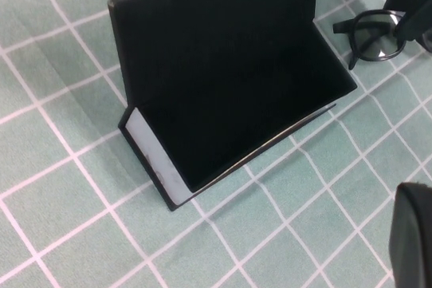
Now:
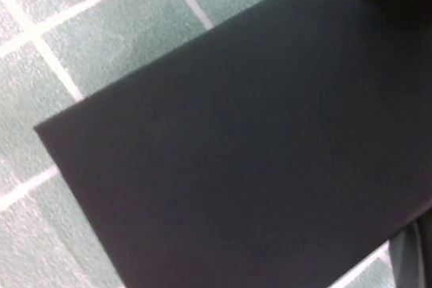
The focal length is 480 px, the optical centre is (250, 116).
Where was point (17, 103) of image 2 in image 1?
[105, 95]
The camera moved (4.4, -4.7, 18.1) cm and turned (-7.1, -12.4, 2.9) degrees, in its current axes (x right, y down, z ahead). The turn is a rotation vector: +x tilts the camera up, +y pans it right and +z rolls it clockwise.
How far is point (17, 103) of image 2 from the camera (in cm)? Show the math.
Same point in image 1: (105, 95)
Lens distortion: small
Without the rotation = (105, 95) rotated by (7.1, 12.4, -2.9) degrees = (210, 41)
Disparity in x = 210 - 17 = 193 px
Pixels from centre = 210 - 250 = -40 px
Depth = (focal length * move right - pixels from centre * move ahead) / disparity = (480 * 4.4 - (-40) * 18.1) / 193 = (2112 - (-724)) / 193 = 2836 / 193 = 14.7 cm
